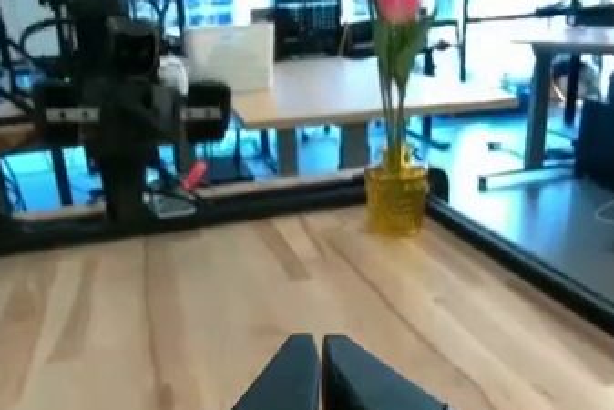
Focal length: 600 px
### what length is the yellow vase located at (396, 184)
About 98 mm

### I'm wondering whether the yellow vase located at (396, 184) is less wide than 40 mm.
Nope

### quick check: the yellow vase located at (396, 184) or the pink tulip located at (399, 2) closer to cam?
The pink tulip

